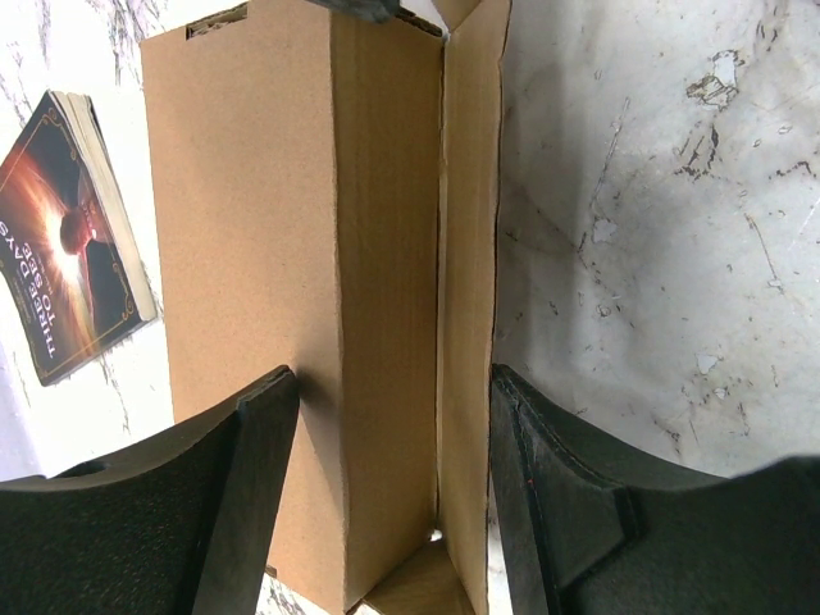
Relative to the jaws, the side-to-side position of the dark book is 223 millimetres to the left.
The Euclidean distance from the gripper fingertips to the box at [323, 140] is 68 millimetres.
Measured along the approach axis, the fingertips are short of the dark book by 163 millimetres.
